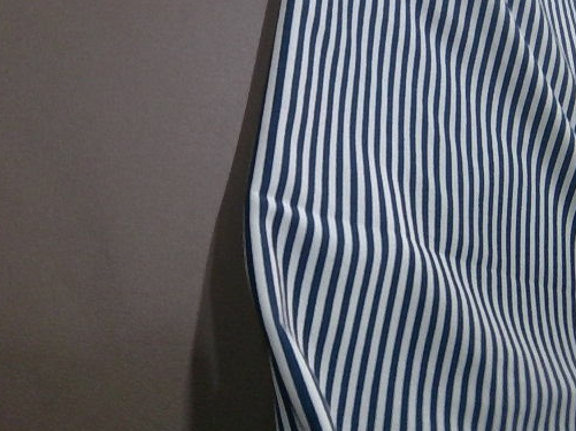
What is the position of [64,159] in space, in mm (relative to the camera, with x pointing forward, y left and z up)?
(168, 69, 18)

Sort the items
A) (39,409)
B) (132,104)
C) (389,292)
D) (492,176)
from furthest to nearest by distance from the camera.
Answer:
(492,176) → (389,292) → (132,104) → (39,409)

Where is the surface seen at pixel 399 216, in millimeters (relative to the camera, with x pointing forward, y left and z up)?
(219, -46, 0)

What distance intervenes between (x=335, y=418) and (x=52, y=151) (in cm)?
13.0

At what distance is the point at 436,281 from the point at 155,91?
130mm

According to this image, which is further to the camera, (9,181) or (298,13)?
(298,13)

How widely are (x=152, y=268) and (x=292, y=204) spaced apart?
0.183 feet

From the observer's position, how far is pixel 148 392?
0.164 meters

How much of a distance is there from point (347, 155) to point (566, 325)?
5.51 inches

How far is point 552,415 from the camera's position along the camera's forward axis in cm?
23.2

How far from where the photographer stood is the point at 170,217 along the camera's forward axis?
0.178 metres

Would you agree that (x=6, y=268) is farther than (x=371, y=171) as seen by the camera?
No

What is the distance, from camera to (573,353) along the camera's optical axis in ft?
0.822

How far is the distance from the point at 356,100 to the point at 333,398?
4.68 inches

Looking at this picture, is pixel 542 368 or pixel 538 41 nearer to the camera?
pixel 542 368

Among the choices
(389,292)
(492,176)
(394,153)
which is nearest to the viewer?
(389,292)

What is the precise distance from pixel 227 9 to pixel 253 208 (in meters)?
0.079

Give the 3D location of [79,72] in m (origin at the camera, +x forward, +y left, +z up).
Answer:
(0.176, 0.068, 0.047)

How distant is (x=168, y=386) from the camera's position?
0.167 m

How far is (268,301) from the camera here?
17.5cm

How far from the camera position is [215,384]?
17.3 centimetres

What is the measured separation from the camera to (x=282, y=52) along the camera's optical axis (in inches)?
8.34

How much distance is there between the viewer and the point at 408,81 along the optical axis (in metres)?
0.238
